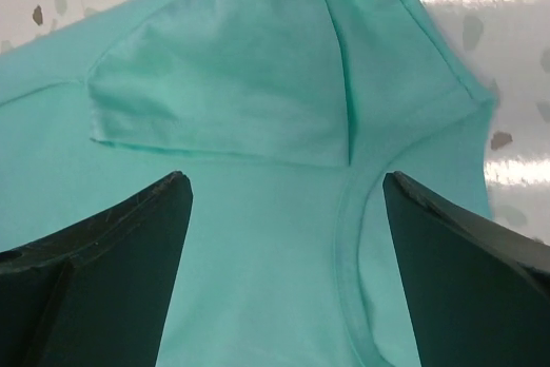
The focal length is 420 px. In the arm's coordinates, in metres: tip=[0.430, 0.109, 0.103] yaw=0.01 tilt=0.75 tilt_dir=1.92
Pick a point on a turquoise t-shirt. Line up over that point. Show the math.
Turquoise t-shirt: at (285, 76)
Going straight down, the gripper lands at: (334, 136)
Offset right in the picture ≈ -0.026 m
Offset up in the picture ≈ 0.033 m
Picture right, in the arm's axes = (cos(yaw), sin(yaw)) = (cos(0.01), sin(0.01)) = (1.000, 0.010)
Picture up, in the arm's axes = (-sin(yaw), cos(yaw)) = (-0.010, 1.000)
Move = offset right · picture right + offset up · picture up = -0.026 · (1.000, 0.010) + 0.033 · (-0.010, 1.000) = (-0.026, 0.033) m
New position = tip + move = (0.430, 0.109) + (-0.026, 0.033) = (0.404, 0.142) m
Distance to move = √((-0.026)² + 0.033²) = 0.042 m
Lined up before moving (within 0.02 m)? 0.042 ≥ 0.02, so no
